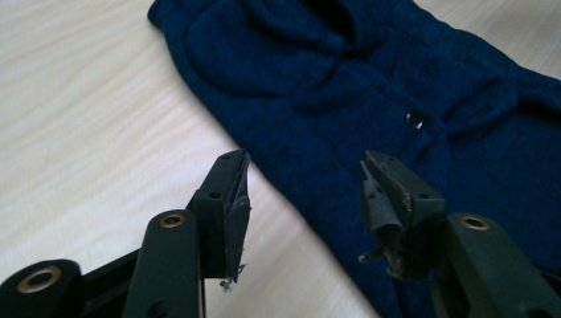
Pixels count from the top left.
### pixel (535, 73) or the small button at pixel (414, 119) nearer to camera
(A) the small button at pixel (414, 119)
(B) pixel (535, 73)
A

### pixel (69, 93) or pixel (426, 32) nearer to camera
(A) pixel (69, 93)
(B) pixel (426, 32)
A

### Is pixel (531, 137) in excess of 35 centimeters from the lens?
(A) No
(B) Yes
A

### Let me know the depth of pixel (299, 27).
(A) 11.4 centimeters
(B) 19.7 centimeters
B

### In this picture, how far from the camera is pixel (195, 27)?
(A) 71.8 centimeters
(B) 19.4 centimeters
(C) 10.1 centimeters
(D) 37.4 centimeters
B

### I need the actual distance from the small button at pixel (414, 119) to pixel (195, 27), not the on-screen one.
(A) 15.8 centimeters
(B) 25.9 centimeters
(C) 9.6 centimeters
A

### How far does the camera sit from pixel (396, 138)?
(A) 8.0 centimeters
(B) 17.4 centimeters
B

